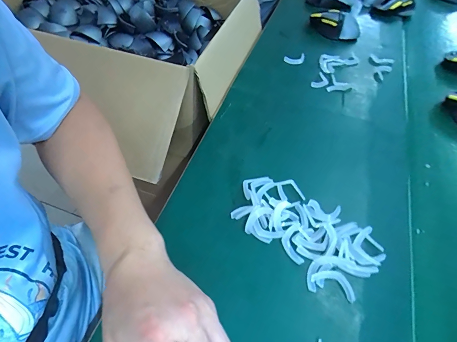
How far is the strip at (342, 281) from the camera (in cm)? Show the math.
Edge pixels: (310, 277), (355, 299)
Real size ≈ 5.5 cm
Size in pixels = √((355 - 310)² + (299 - 277)²) = 50 px
Focal length ≈ 300 px
Distance from the camera = focal length × real size / size in pixels = 300 × 5.5 / 50 = 33.0 cm
